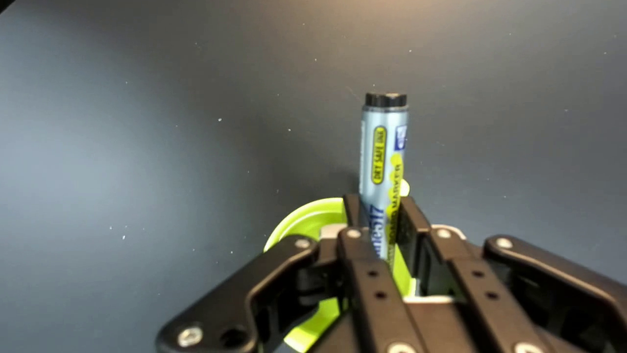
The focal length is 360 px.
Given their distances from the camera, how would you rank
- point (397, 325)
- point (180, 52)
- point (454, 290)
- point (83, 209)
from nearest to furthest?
point (397, 325), point (454, 290), point (83, 209), point (180, 52)

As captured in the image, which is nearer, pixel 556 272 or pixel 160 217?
pixel 556 272

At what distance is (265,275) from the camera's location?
103mm

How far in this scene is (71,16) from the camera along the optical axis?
312mm

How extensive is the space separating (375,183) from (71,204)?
0.823 feet

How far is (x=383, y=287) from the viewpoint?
92 millimetres

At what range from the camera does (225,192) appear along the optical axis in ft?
0.96

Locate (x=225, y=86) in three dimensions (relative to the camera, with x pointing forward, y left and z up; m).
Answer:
(0.310, 0.078, 0.080)

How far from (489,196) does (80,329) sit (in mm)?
339

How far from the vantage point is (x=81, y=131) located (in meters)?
0.29

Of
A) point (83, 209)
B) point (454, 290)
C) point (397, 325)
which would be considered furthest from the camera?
point (83, 209)

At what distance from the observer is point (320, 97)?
31.4 centimetres

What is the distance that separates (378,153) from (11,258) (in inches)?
11.42

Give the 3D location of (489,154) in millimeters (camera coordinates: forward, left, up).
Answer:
(315, -152, 21)

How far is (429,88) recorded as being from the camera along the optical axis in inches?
12.73

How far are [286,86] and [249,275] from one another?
9.33 inches

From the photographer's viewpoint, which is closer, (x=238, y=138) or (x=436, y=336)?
(x=436, y=336)

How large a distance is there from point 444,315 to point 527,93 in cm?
31.0

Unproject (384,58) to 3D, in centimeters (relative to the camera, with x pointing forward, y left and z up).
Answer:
(32.6, -6.3, 10.9)

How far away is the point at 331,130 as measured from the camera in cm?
30.9

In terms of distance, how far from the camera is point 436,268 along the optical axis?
0.382 ft

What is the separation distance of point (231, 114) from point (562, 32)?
0.32 metres
